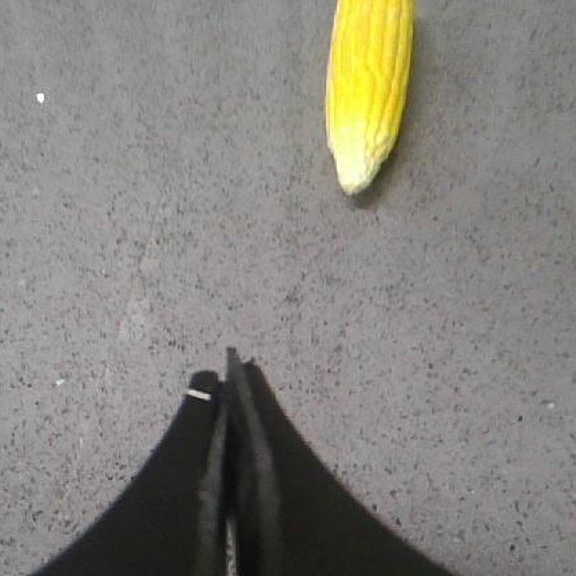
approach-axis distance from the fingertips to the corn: 318 millimeters
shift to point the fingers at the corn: right 87 millimeters, up 47 millimeters
